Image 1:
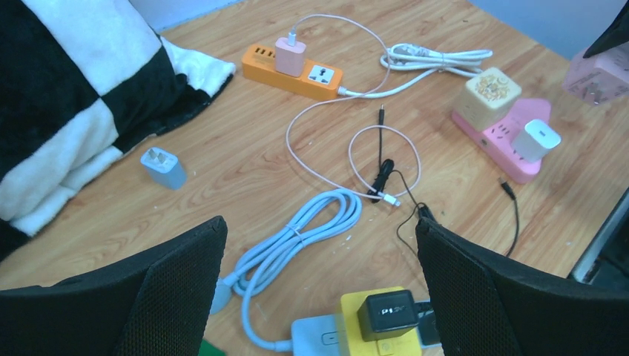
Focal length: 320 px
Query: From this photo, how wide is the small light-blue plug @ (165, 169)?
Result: 6.0 centimeters
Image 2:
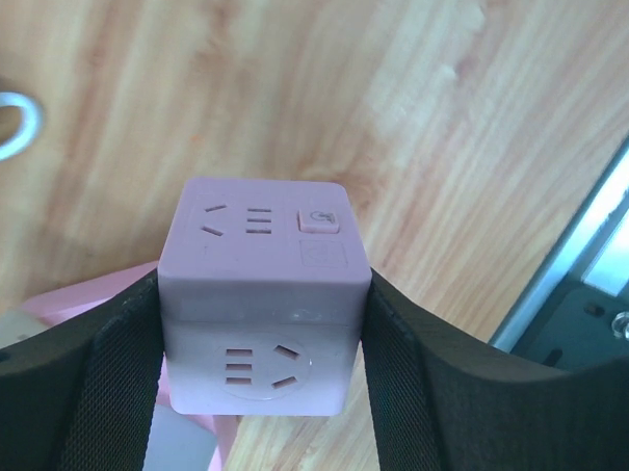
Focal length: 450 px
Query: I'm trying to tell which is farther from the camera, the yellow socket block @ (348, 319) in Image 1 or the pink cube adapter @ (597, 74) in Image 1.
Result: the pink cube adapter
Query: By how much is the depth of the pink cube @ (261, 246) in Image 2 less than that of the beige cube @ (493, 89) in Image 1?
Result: 29.0 centimeters
